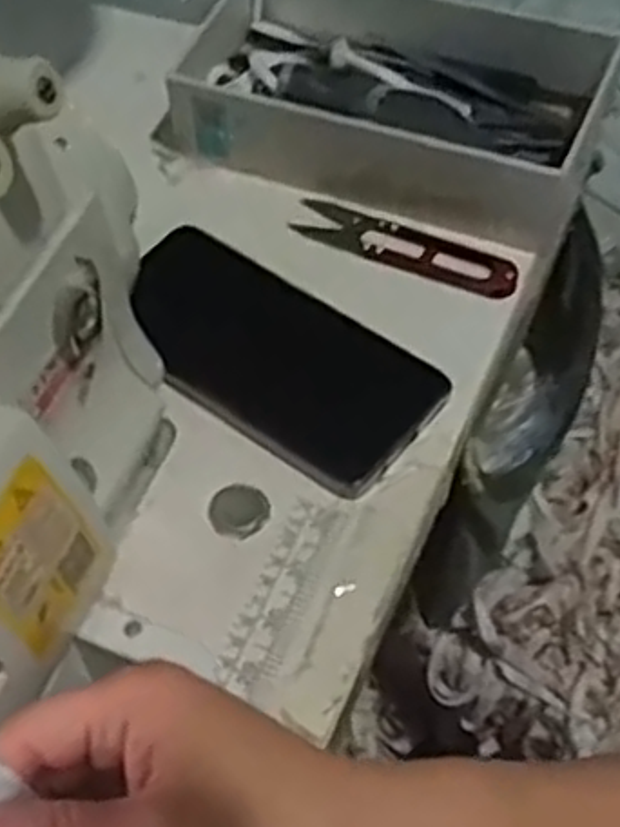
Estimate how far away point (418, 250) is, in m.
0.519
